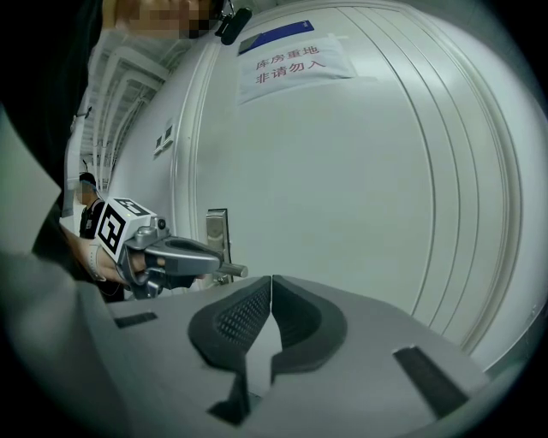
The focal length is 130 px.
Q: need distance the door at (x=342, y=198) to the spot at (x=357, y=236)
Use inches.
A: 3.0 in.
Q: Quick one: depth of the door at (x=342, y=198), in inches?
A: 8.6 in.
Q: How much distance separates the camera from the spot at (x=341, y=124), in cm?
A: 20.5 cm.
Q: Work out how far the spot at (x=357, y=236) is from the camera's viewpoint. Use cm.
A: 21.0 cm.
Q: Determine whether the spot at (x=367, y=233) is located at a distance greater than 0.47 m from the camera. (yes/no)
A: No.
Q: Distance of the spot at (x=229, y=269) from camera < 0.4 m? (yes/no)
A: Yes.
